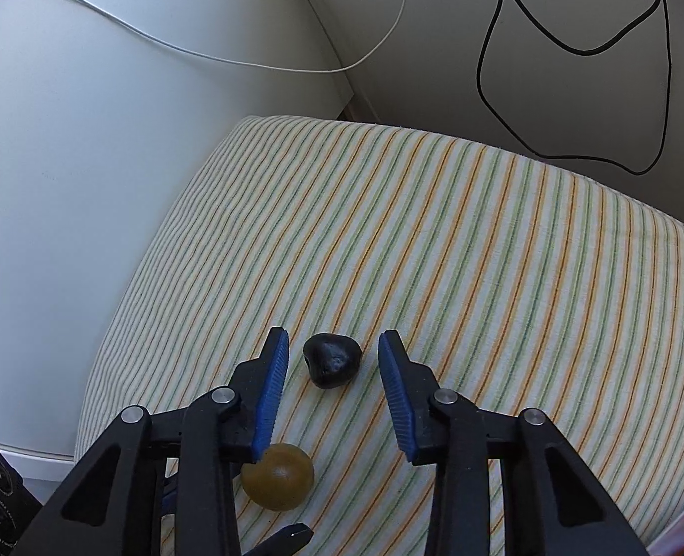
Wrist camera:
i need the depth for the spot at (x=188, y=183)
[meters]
I'd say 0.240 meters.
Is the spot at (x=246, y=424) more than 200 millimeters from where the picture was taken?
Nope
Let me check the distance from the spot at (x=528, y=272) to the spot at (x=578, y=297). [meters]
Looks like 0.027 meters.
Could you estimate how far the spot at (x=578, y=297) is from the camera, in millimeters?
Maybe 105 millimeters.
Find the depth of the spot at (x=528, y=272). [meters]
The camera is 0.117 meters from the spot at (x=528, y=272).
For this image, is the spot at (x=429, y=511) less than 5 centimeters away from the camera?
Nope
